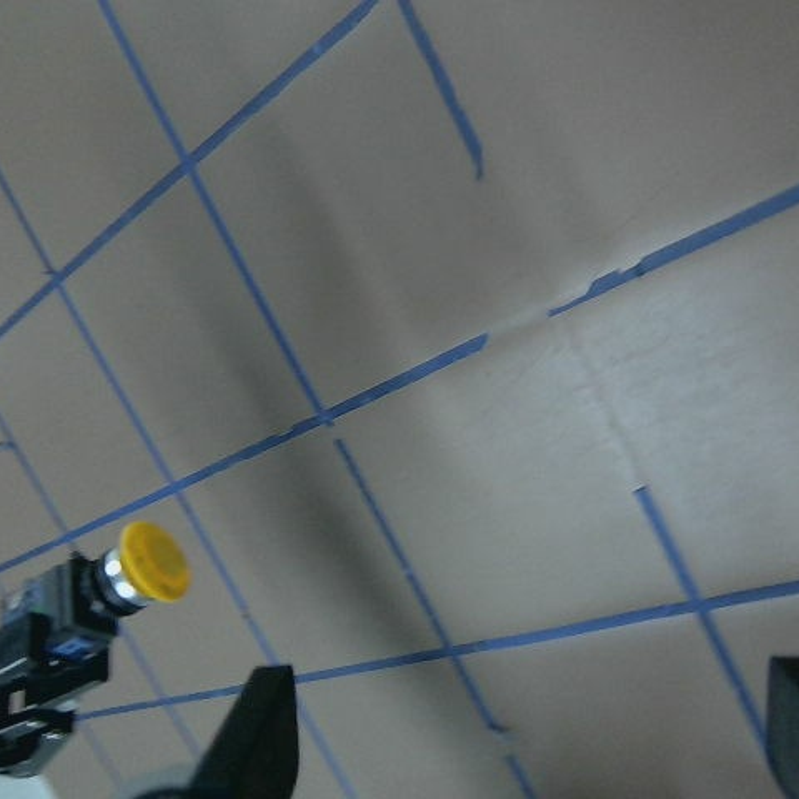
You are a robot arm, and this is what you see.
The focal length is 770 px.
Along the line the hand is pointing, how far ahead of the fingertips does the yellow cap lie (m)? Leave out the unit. 0.249
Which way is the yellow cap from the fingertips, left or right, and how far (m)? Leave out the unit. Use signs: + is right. -0.183
